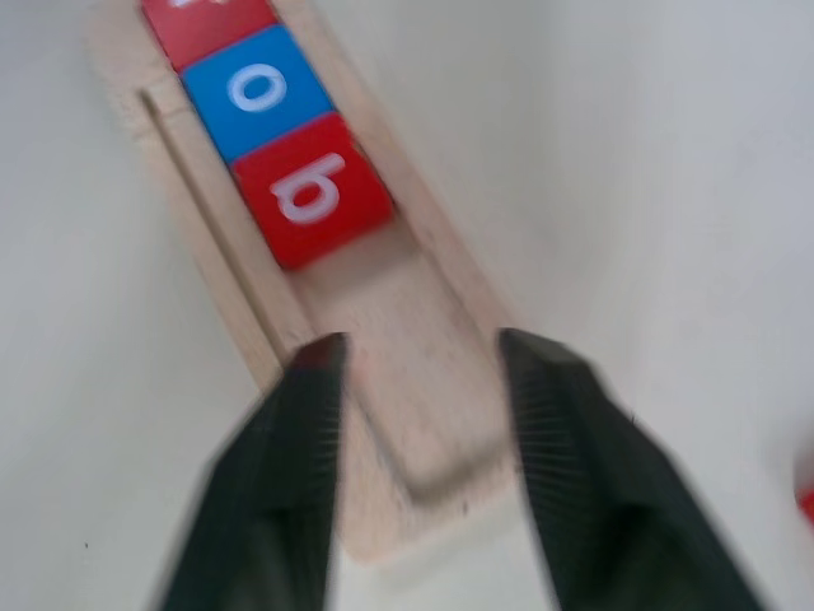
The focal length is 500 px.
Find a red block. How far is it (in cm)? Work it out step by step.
Location: (314, 194)
Endpoints: (257, 219), (367, 161)
Size in pixels = √((367 - 257)² + (219 - 161)²) = 124 px
Physical size ≈ 3.2 cm
Depth = focal length × physical size / size in pixels = 500 × 3.2 / 124 = 12.9 cm
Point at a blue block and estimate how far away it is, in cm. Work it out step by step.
Location: (256, 89)
Endpoints: (202, 118), (307, 63)
Size in pixels = √((307 - 202)² + (118 - 63)²) = 119 px
Physical size ≈ 3.2 cm
Depth = focal length × physical size / size in pixels = 500 × 3.2 / 119 = 13.4 cm
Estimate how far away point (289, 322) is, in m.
0.127
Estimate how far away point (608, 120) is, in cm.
14.6
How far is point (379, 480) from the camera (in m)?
0.119
